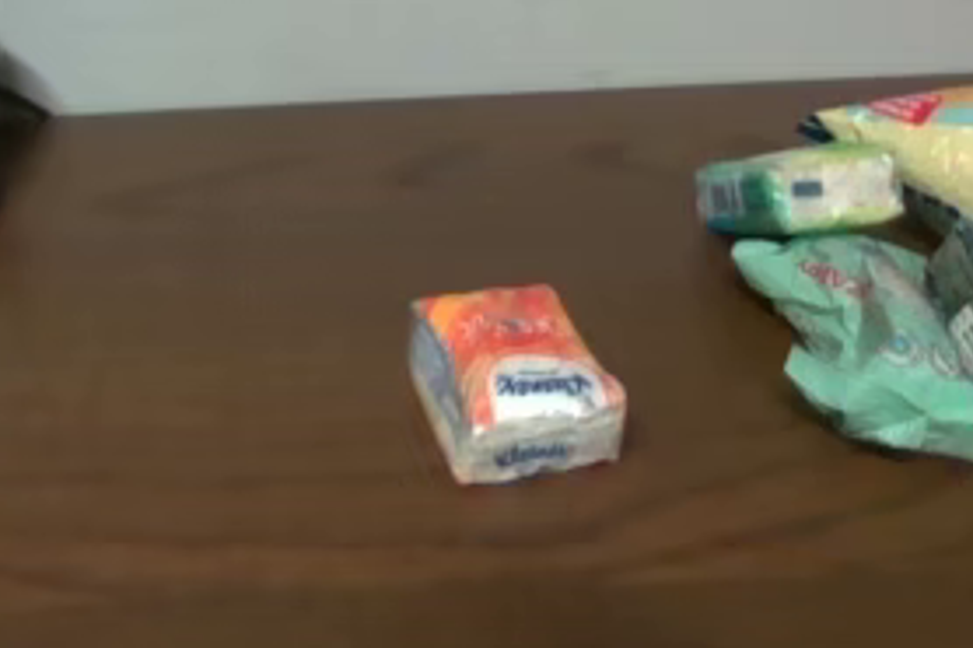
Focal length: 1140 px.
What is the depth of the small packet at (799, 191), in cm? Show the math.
Physical size ≈ 8.1 cm
Endpoints: (697, 206), (898, 177)
Size in pixels = √((898 − 697)² + (206 − 177)²) = 203 px
Distance = focal length × physical size ÷ size in pixels = 1140 × 8.1 ÷ 203 = 45.5 cm
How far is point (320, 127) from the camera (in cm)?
59.9
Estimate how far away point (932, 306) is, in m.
0.38
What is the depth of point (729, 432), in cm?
37.3
